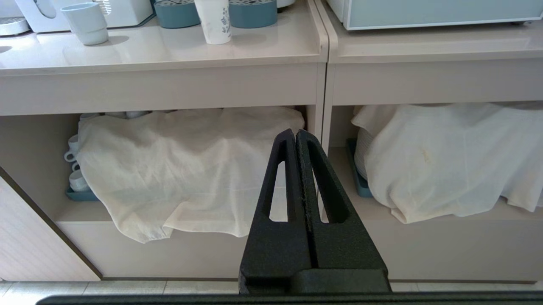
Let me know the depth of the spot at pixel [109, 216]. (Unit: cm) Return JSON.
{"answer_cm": 86.2}
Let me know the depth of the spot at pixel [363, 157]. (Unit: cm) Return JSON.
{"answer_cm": 84.8}
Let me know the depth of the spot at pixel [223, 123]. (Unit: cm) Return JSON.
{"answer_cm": 85.1}
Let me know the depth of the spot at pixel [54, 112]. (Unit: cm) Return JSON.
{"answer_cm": 59.9}
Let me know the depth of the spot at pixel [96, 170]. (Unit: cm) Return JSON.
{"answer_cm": 83.6}
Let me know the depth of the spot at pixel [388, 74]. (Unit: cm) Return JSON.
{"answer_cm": 51.3}
